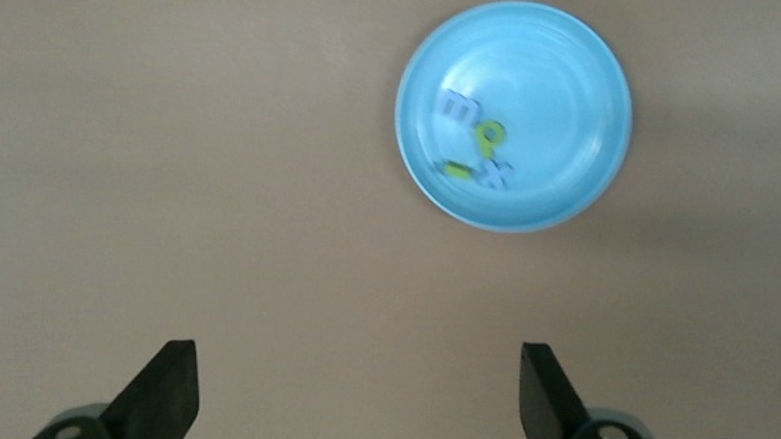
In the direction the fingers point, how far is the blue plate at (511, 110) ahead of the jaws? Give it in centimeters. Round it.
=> 34
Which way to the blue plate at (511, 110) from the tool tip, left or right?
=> right
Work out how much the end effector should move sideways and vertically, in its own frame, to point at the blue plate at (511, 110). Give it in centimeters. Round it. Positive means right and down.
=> 12, -8
